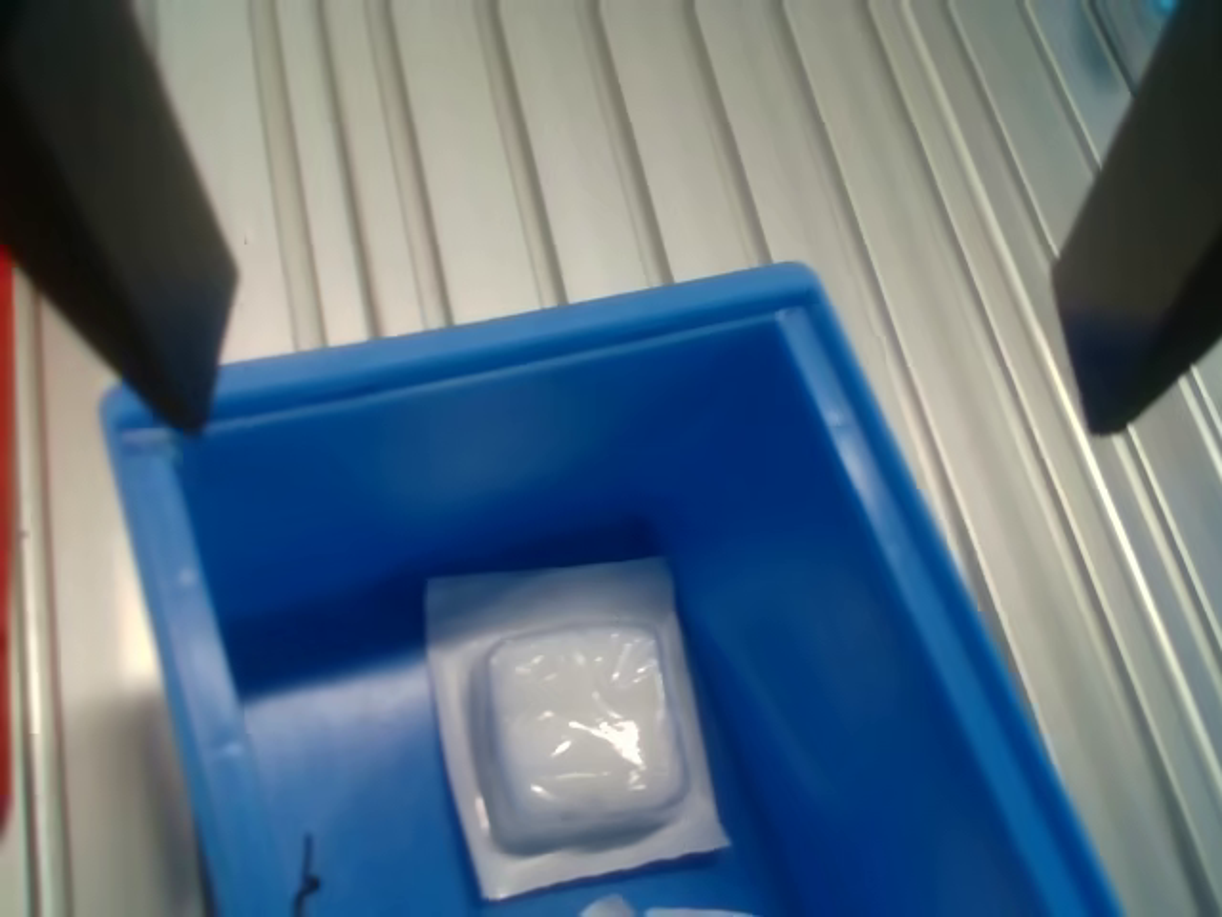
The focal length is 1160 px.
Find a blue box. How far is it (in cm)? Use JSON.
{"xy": [694, 425], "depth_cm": 29.0}
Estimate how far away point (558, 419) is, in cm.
26.4
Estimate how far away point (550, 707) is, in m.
0.301
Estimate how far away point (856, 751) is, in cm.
27.1
